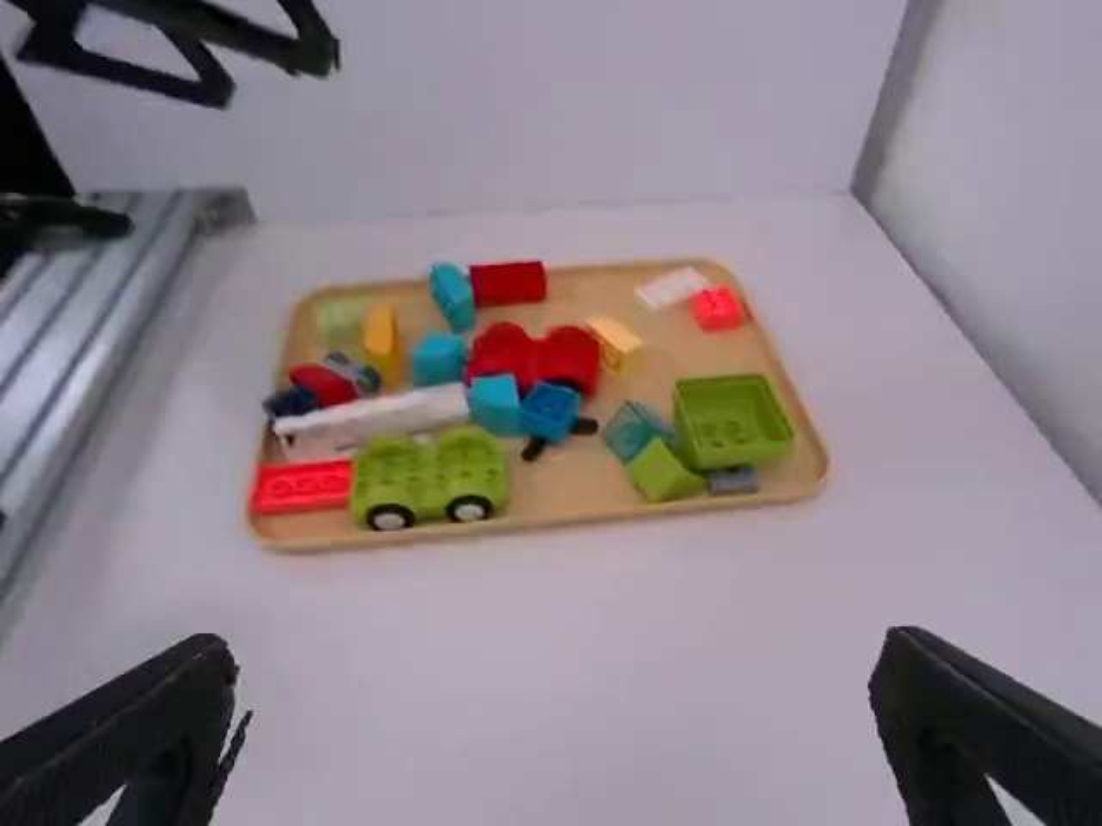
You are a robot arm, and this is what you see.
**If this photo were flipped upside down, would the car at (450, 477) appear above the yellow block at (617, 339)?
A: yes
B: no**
A

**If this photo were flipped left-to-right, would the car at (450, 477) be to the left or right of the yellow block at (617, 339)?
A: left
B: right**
B

